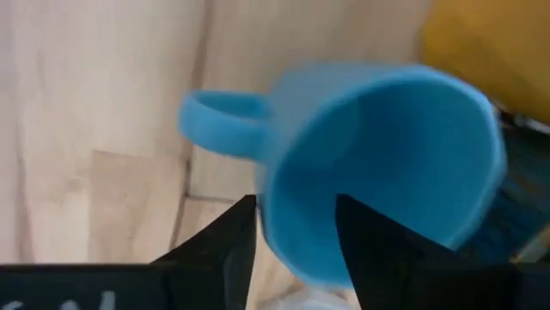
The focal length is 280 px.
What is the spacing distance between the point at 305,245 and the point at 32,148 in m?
0.223

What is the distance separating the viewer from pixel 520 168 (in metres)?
0.117

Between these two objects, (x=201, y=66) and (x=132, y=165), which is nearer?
(x=201, y=66)

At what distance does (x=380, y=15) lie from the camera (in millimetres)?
163

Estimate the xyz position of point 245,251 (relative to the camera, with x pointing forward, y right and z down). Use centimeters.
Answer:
(8.0, -0.8, 2.7)

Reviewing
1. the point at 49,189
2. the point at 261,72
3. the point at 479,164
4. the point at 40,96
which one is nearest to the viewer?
the point at 479,164

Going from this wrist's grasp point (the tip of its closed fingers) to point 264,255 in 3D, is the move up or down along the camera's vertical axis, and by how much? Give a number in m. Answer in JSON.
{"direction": "down", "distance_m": 0.084}

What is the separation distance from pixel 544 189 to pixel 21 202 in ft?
1.102

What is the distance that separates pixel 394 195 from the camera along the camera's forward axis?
141mm

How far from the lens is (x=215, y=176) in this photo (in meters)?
0.244

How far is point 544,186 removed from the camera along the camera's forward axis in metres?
0.105

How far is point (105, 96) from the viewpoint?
0.667 feet

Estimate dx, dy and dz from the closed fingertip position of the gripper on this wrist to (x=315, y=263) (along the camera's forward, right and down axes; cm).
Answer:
(0.6, 0.7, 2.6)

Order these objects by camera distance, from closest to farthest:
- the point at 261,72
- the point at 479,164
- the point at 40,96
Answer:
the point at 479,164, the point at 261,72, the point at 40,96

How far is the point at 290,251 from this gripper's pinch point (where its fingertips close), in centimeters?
1.9

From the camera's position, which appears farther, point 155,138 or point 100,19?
point 155,138

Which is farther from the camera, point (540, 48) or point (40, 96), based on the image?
point (40, 96)

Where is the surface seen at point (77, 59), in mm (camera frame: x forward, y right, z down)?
(190, -135, -67)

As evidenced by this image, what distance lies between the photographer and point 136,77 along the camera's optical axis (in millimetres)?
201

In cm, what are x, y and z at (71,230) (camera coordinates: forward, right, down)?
(24.6, -18.0, 6.6)

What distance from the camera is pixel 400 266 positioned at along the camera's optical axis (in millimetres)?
63

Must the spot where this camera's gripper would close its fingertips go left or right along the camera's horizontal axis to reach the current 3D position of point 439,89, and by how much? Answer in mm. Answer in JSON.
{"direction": "right", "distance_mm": 48}

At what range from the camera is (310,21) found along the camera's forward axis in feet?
0.524

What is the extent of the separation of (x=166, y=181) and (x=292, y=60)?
0.149 m

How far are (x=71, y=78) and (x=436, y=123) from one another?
0.750ft

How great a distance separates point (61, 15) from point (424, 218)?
0.799 ft

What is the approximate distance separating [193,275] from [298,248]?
78 millimetres
